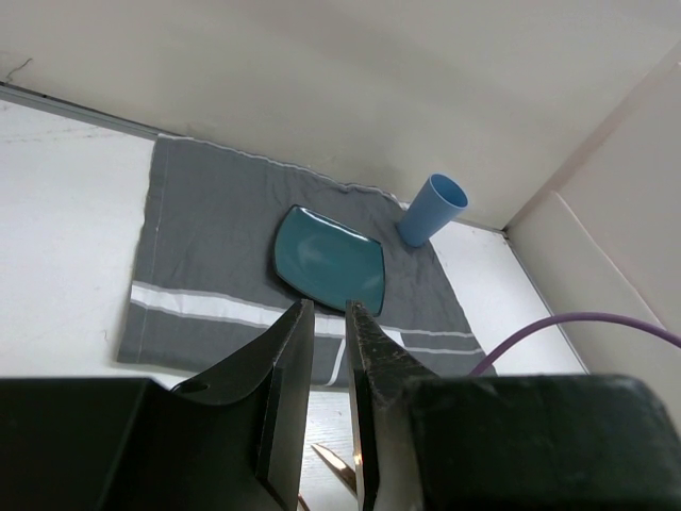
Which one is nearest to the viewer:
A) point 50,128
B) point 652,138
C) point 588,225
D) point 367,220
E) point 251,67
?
point 50,128

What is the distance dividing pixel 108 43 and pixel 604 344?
1016mm

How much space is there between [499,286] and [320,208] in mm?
419

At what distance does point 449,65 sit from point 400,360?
73.8 centimetres

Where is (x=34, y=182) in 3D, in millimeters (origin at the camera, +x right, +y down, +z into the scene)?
(-372, -95, 495)

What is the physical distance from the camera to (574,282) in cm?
92.0

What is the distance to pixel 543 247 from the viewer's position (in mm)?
1002

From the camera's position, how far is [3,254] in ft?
1.388

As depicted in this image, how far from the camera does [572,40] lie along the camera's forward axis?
2.398ft

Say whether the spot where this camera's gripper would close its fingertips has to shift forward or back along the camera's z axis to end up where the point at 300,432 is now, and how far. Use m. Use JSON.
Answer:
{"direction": "back", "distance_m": 0.032}

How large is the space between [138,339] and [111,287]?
76mm

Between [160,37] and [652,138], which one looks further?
[652,138]

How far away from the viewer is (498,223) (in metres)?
1.069

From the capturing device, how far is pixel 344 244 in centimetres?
67.5

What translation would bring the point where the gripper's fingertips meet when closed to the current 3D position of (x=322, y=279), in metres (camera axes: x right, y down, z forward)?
(-0.024, 0.010, 0.453)

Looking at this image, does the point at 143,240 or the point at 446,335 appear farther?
the point at 446,335

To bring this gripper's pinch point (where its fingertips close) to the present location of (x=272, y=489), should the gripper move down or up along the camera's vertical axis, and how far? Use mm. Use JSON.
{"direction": "down", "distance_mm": 24}

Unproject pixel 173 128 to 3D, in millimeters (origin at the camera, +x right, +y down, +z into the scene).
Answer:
(-279, -219, 681)

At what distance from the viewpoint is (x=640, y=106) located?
0.846 metres

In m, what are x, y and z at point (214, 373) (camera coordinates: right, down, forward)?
(-0.025, 0.022, 0.082)

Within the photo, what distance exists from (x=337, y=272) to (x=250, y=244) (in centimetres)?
13.5

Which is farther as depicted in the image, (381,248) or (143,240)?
(381,248)

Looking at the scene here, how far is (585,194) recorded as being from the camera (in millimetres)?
928

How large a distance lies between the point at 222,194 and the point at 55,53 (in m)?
0.288

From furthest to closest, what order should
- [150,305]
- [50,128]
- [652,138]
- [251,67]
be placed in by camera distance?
1. [652,138]
2. [251,67]
3. [50,128]
4. [150,305]

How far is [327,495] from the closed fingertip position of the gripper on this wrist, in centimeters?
35.3

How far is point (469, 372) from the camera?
642 mm
